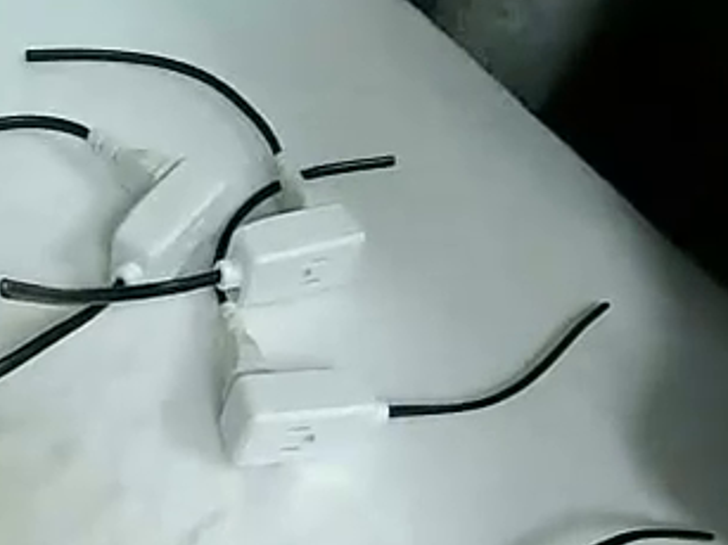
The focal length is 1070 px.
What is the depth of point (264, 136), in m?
0.45
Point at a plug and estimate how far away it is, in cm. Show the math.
Location: (299, 254)
Endpoints: (224, 272), (364, 237)
Apparent size = √((364 − 224)² + (272 − 237)²) = 144 px
Actual size ≈ 5.5 cm
Depth = focal length × actual size / apparent size = 1070 × 5.5 / 144 = 40.9 cm
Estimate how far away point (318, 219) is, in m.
0.40
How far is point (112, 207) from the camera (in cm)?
41.6
